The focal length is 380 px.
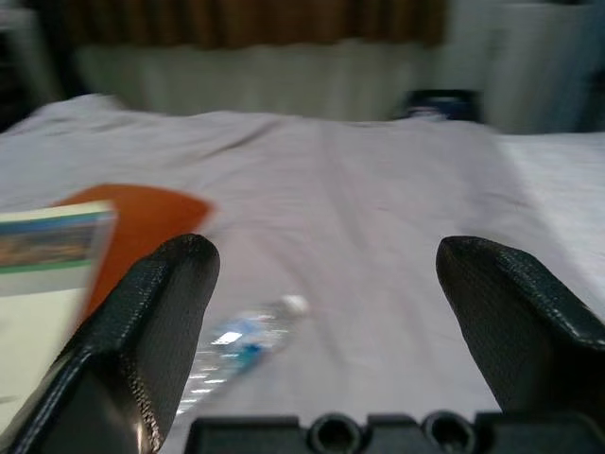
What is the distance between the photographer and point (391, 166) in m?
0.844

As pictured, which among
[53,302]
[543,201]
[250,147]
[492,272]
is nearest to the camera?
[492,272]

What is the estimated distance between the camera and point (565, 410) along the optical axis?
0.062 m

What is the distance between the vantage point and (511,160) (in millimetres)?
878

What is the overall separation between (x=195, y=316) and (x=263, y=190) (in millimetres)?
711

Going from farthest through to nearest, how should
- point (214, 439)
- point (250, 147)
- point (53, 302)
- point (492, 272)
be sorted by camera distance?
point (250, 147), point (53, 302), point (492, 272), point (214, 439)

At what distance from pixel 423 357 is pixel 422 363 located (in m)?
0.011

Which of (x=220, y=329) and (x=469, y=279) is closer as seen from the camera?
(x=469, y=279)

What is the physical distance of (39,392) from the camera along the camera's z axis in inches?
2.23

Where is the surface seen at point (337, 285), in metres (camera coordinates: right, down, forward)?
(0.052, 0.084, 0.540)

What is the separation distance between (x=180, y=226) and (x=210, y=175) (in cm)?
29.9

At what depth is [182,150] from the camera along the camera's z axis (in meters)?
0.911

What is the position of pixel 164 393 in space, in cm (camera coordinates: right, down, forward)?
(-2.5, 3.1, 7.1)

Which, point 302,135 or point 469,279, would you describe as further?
point 302,135

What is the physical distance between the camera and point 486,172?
803 millimetres

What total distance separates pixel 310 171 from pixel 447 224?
0.313 meters

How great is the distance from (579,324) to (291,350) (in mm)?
413

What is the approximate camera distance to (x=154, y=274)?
0.074m

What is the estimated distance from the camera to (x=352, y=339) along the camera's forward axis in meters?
0.461

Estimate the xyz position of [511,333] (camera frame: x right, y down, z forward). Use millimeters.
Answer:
(39, 20, 72)

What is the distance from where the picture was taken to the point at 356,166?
849 mm

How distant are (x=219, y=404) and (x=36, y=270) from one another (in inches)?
9.50

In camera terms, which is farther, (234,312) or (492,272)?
(234,312)
